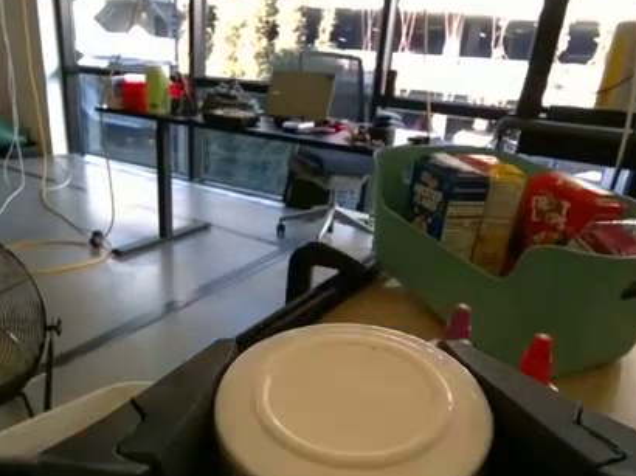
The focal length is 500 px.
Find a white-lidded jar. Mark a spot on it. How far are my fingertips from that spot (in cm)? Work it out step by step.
Where the fingertips would meet: pixel (336, 362), depth ≈ 11.0 cm
White-lidded jar: pixel (332, 417), depth ≈ 7.6 cm
Forward = object depth − fingertip depth = 7.6 − 11.0 = -3.4 cm
Right of the fingertips ≈ -0.4 cm
Down from the fingertips ≈ 0.3 cm
Distance = √(forward² + right² + down²) = √((-3.4)² + (-0.4)² + 0.3²) = 3.4 cm
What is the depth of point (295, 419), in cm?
7.6
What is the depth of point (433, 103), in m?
3.169
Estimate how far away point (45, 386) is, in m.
1.476
